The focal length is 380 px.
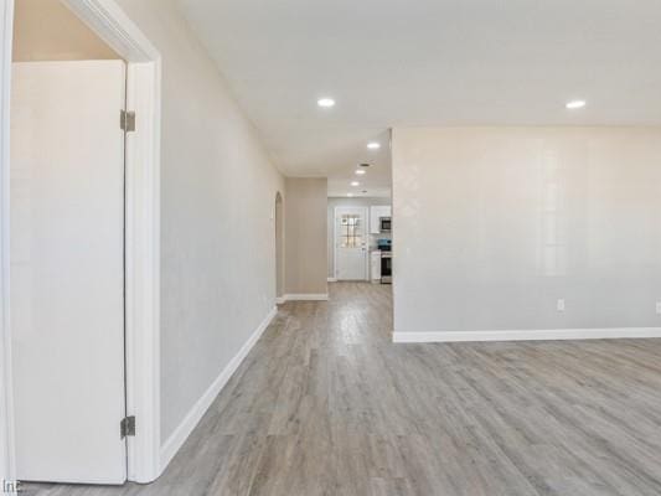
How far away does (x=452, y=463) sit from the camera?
208 centimetres

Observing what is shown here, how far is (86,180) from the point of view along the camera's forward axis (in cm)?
178

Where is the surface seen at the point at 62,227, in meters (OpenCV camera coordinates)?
(-1.26, -0.10, 1.77)

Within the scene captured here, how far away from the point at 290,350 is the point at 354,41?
10.1ft

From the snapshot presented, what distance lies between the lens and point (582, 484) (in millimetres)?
1902

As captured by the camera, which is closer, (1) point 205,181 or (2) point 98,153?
(2) point 98,153

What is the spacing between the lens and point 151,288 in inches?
72.5

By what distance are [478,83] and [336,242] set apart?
787 centimetres

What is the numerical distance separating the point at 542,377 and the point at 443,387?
0.95 m

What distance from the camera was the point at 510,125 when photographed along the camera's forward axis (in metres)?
4.61

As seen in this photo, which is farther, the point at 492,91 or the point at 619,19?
the point at 492,91

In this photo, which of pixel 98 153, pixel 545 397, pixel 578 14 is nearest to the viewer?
pixel 98 153

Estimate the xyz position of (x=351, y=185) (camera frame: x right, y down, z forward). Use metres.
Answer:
(0.48, -1.45, 8.93)

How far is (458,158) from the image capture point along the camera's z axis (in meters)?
4.62

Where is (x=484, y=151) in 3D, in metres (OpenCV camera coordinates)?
(1.83, -1.15, 4.64)

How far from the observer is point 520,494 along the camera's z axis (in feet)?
5.98

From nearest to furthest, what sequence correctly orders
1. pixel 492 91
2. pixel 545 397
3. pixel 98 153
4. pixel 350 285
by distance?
pixel 98 153 → pixel 545 397 → pixel 492 91 → pixel 350 285

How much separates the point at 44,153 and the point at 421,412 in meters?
2.70

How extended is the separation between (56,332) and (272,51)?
2.19m

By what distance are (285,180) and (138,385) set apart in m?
6.43

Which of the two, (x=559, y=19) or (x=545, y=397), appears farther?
(x=545, y=397)

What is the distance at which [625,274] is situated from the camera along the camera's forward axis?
188 inches

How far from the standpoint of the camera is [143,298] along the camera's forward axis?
1826 mm
